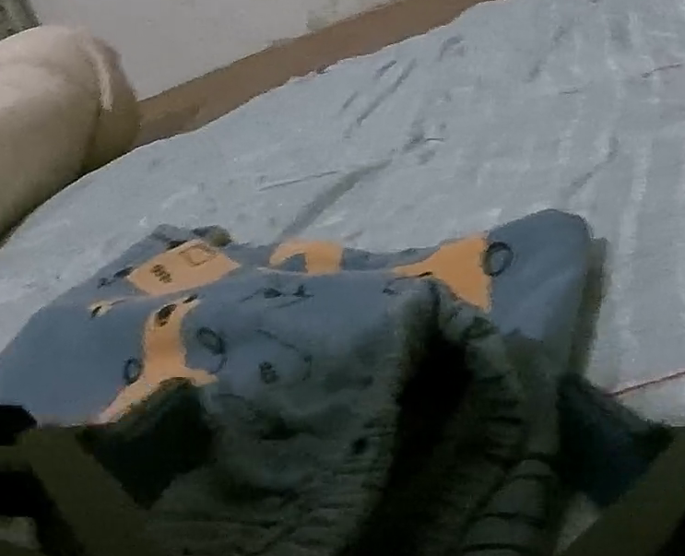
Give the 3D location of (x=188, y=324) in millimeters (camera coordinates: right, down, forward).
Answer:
(-45, 14, 196)

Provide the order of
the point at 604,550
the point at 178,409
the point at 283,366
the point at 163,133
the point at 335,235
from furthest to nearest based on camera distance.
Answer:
the point at 163,133, the point at 335,235, the point at 283,366, the point at 178,409, the point at 604,550

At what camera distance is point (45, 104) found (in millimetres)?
893

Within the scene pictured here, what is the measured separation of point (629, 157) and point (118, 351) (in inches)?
7.75

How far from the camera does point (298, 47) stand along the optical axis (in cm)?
136.0

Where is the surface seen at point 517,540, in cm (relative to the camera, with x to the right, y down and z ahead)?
(3.0, 4.6, 11.2)

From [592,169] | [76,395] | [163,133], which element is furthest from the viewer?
[163,133]

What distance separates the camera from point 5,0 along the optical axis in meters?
1.746

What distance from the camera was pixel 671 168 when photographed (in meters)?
0.223

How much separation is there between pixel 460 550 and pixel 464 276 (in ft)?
0.317

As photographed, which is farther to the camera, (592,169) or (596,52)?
(596,52)

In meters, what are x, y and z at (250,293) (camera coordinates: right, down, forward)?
(-0.026, 0.005, 0.192)

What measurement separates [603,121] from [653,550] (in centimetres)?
25.6

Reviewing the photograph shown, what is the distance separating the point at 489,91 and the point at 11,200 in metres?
0.650

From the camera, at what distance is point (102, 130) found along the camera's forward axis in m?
1.022

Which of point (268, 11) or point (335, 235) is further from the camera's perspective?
point (268, 11)

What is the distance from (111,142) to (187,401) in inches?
39.49

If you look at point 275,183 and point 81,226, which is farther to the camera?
point 81,226

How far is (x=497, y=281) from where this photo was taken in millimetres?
190

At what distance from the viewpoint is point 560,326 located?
16.5cm

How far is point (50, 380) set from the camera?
0.221 m

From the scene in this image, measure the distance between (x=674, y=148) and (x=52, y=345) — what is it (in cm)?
23.8

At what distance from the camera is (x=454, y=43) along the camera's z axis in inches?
19.98
